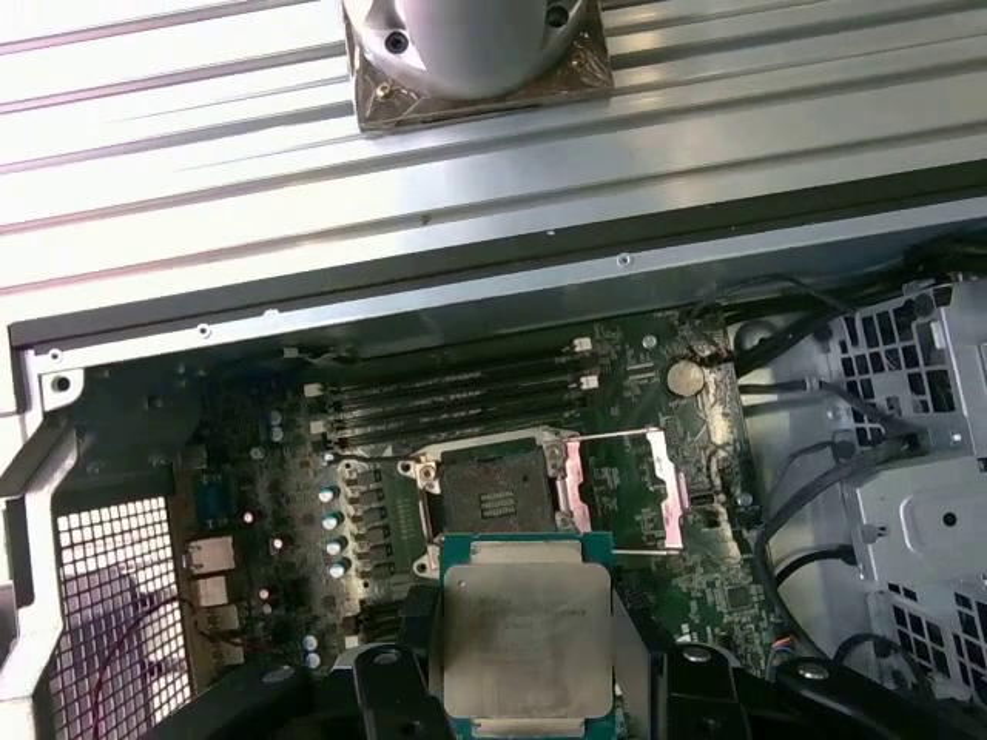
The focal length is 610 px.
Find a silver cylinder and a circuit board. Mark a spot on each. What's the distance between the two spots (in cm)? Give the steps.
Silver cylinder: at (454, 50), depth ≈ 33.2 cm
Circuit board: at (310, 443), depth ≈ 34.2 cm
Offset across the image ≈ 23.0 cm
Depth offset = 34.2 - 33.2 = 1.0 cm
Straight-line distance = √(offset across the image² + depth offset²) = √(23.0² + 1.0²) = 23.0 cm
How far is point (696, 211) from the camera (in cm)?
19.7
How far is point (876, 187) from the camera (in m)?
0.197
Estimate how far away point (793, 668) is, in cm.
10.9
